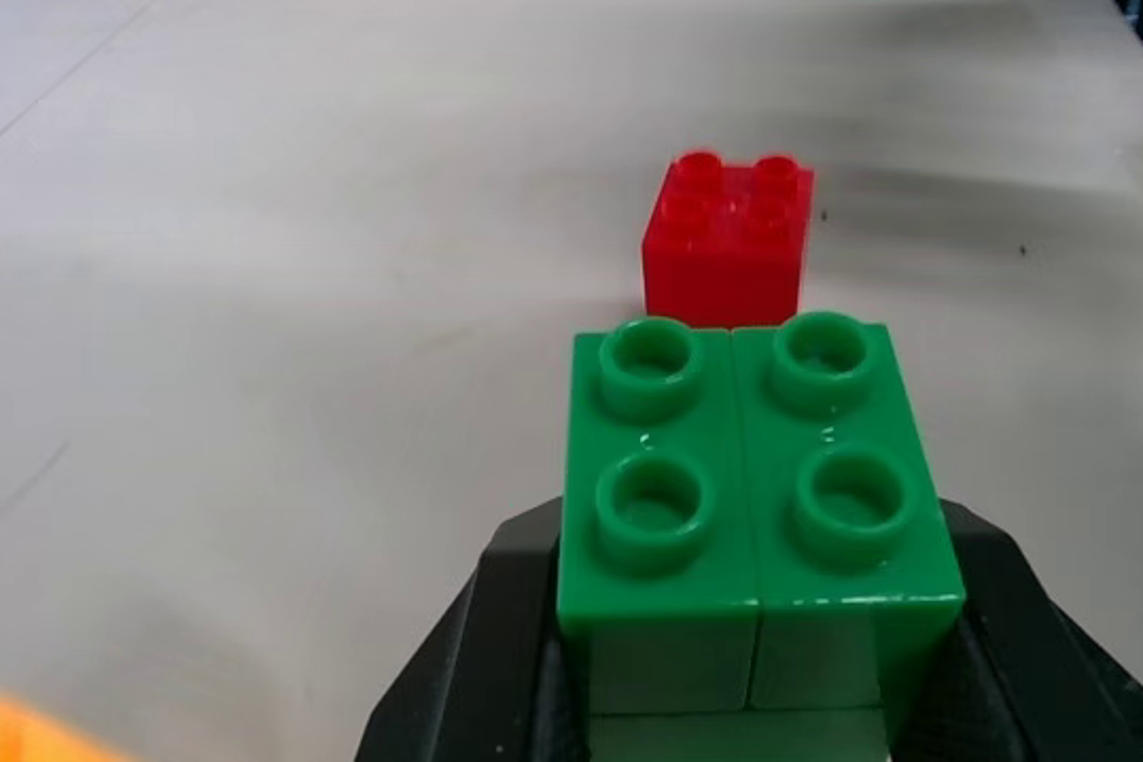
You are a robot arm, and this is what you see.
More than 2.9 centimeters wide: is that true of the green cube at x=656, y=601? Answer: No.
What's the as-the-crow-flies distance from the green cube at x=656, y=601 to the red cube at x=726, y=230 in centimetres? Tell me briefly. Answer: distance from the green cube at x=656, y=601 to the red cube at x=726, y=230 is roughly 10.9 centimeters
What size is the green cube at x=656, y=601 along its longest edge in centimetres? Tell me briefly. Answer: Lengthwise, the green cube at x=656, y=601 comes in at around 3.8 centimeters.
